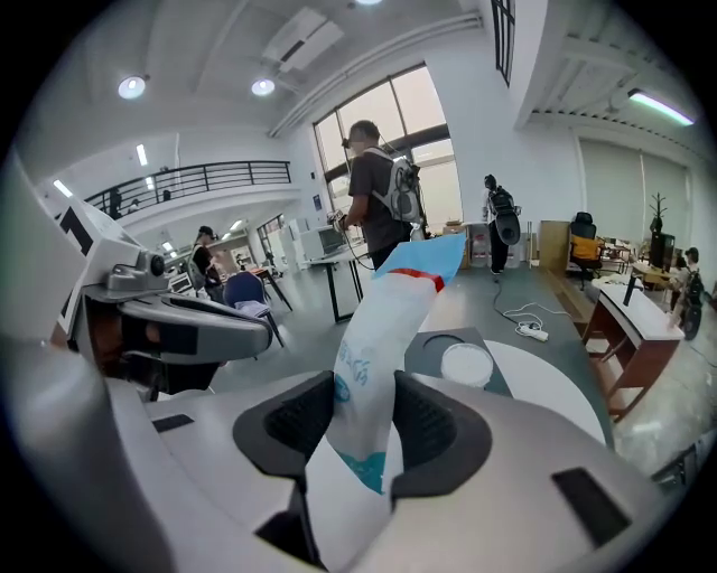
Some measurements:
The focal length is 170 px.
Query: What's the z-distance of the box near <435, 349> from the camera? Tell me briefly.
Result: The depth of the box near <435, 349> is 29 cm.
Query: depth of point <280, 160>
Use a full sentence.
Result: The distance from the camera to point <280, 160> comes out to 431 cm.
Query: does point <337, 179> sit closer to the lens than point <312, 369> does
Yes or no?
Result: No.
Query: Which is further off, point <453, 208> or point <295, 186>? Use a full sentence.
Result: Between point <453, 208> and point <295, 186>, the one lying at greater depth is point <295, 186>.
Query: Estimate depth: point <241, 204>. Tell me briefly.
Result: The distance from the camera to point <241, 204> is 360 cm.
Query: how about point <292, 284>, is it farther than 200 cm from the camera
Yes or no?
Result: Yes.
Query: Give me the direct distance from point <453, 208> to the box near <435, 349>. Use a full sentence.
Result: As the crow flies, point <453, 208> to the box near <435, 349> is 382 cm.
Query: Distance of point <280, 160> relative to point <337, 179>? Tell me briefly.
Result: The straight-line distance between point <337, 179> and point <280, 160> is 213 cm.
